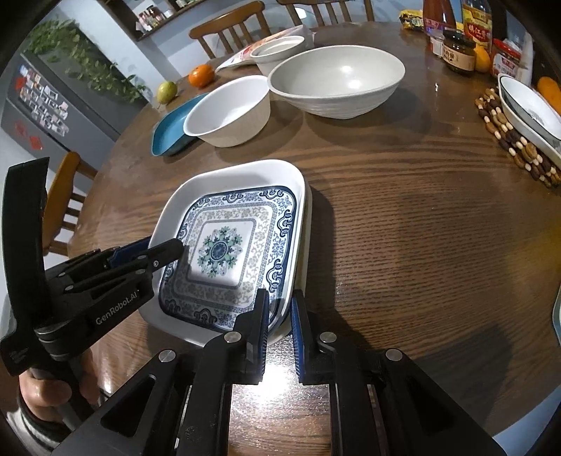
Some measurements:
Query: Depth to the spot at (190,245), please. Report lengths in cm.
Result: 18.4 cm
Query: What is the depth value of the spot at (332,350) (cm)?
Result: 7.0 cm
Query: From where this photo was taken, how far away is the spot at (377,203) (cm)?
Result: 15.5 cm
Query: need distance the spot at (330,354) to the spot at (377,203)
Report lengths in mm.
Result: 125 mm
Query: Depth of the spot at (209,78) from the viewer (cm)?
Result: 36.4 cm
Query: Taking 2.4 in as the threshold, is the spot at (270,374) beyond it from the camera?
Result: yes
